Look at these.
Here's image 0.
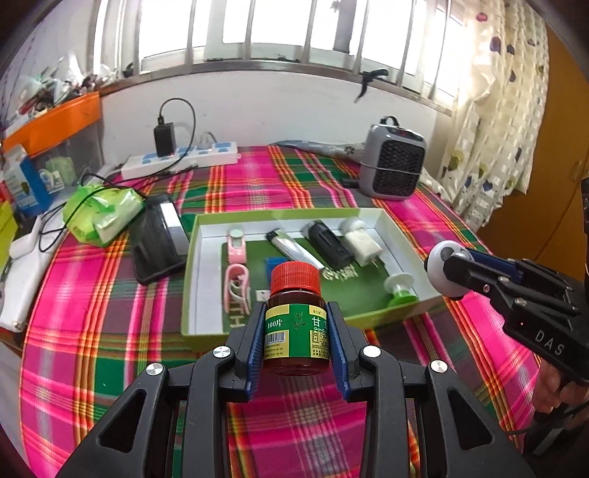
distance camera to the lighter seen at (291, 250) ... 25 cm.
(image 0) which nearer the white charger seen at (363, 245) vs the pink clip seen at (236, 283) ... The pink clip.
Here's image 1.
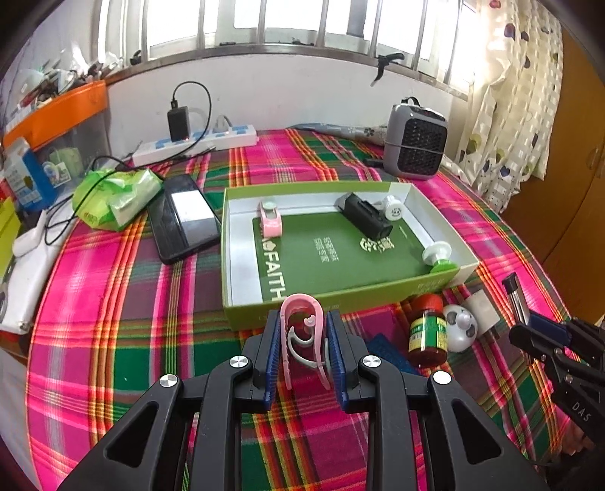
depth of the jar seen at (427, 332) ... 14 cm.
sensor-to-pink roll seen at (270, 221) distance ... 22 cm.
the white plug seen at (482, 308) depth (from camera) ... 17 cm.
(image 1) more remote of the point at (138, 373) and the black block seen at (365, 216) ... The black block seen at (365, 216).
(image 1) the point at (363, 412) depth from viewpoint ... 7 cm.
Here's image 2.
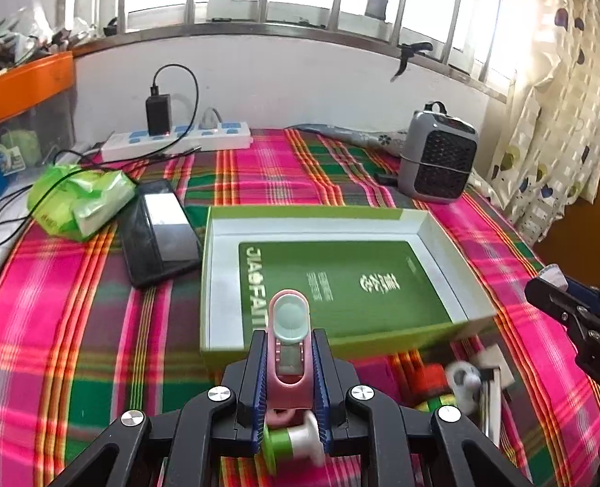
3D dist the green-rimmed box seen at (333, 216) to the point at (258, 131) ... 32 cm.
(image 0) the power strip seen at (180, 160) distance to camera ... 38 cm.
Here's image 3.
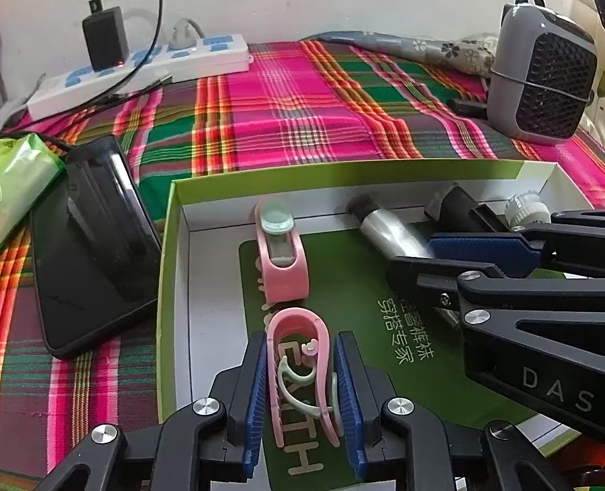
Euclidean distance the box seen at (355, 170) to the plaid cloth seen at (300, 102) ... 14 cm.
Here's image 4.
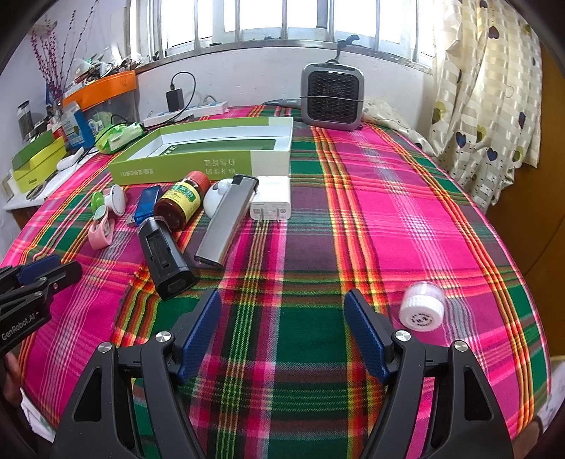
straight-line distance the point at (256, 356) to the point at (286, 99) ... 61 cm.
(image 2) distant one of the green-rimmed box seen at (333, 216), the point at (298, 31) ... The point at (298, 31).
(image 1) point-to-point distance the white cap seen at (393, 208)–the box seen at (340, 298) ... 15 cm.
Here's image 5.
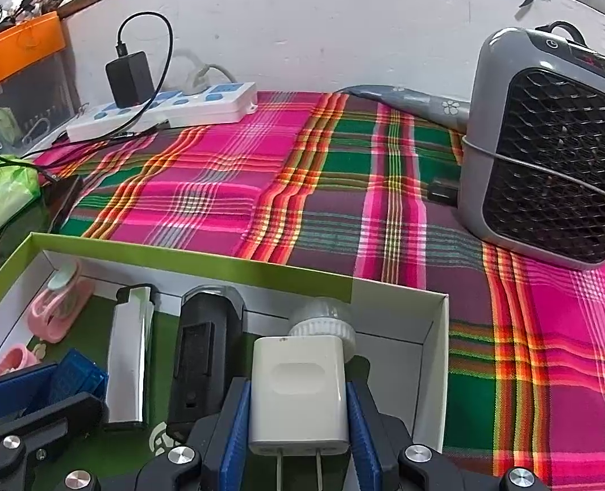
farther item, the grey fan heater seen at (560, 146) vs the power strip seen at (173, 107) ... The power strip.
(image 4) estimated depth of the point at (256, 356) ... 10 cm.
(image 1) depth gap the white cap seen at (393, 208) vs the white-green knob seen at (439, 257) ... 5 cm.
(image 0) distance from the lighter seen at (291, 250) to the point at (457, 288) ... 17 cm.
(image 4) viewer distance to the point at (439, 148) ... 43 cm.
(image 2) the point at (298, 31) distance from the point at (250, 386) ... 58 cm.
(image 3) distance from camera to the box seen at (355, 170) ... 16 cm.
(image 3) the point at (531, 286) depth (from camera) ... 8 cm.
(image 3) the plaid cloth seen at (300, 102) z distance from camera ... 27 cm.
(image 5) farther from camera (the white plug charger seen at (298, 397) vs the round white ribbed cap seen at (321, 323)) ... The round white ribbed cap.
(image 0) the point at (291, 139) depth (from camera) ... 53 cm.
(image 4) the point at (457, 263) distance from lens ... 14 cm.
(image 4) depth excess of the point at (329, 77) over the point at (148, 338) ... 20 cm.
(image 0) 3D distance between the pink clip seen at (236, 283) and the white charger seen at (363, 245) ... 15 cm.
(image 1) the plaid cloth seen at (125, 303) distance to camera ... 17 cm.
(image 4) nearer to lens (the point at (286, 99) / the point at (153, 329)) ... The point at (153, 329).
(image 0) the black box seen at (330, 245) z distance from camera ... 25 cm.
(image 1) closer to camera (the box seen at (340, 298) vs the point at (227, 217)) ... The box seen at (340, 298).
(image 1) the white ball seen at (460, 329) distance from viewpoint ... 16 cm.
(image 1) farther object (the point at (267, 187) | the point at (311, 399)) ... The point at (267, 187).
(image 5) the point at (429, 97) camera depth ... 32 cm.
